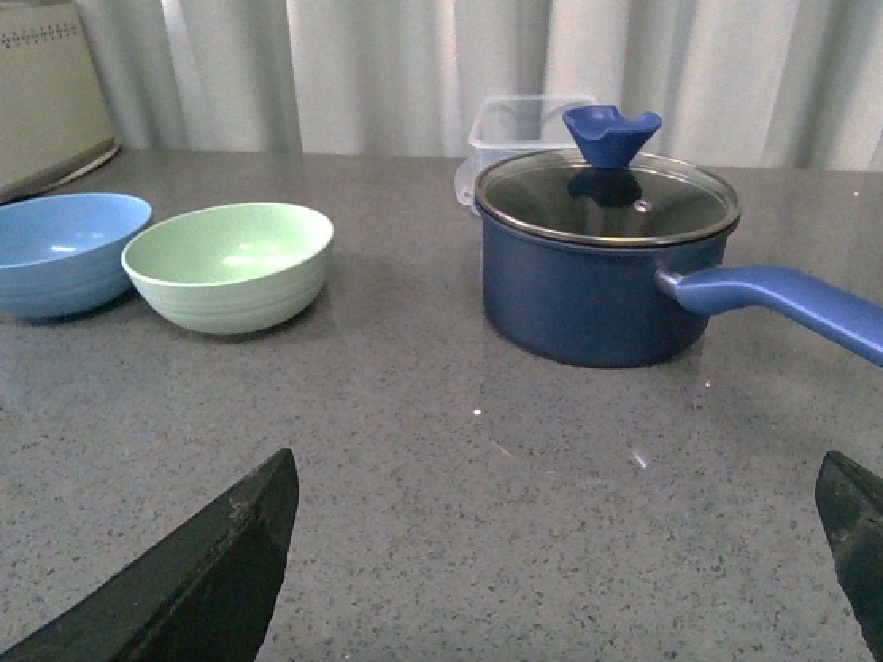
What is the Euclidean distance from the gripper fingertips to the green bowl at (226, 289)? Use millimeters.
317 millimeters
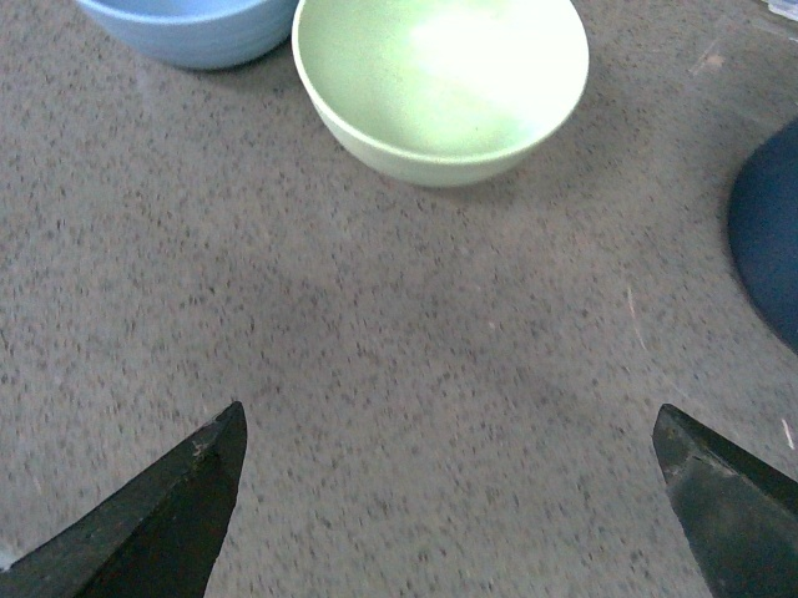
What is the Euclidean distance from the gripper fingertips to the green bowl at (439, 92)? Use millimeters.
229 millimeters
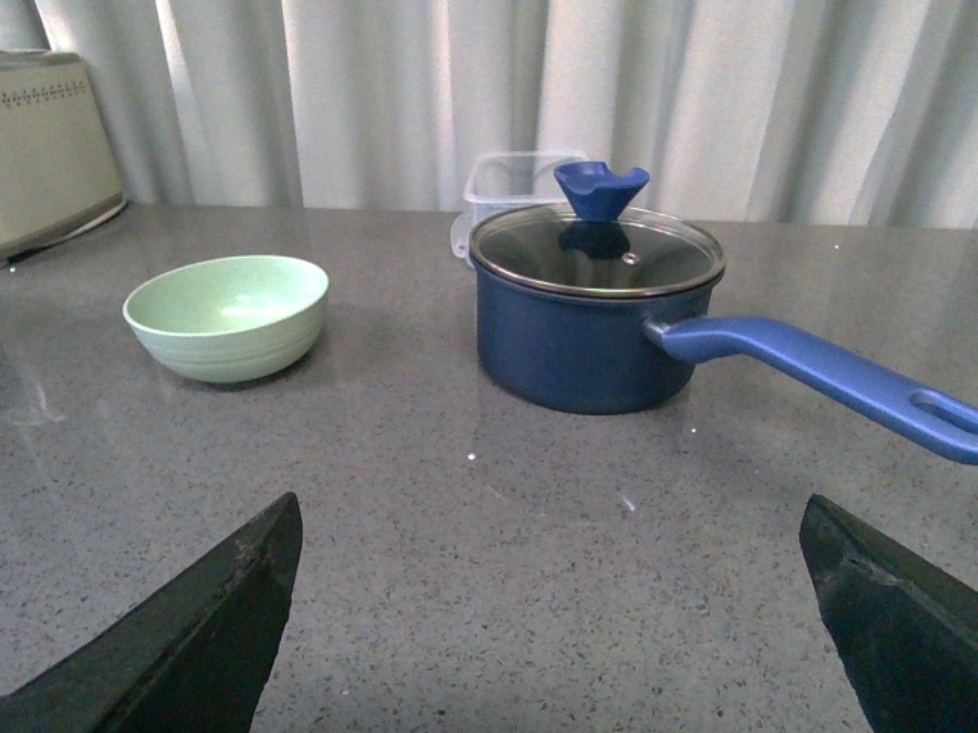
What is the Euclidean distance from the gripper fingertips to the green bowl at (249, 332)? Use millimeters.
315 millimeters
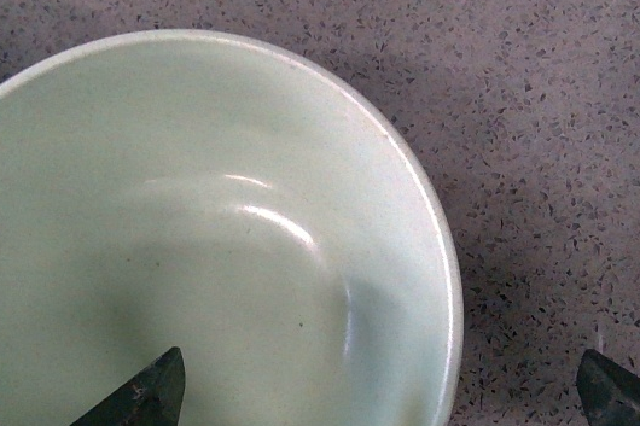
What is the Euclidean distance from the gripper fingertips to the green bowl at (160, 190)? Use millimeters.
83 millimeters
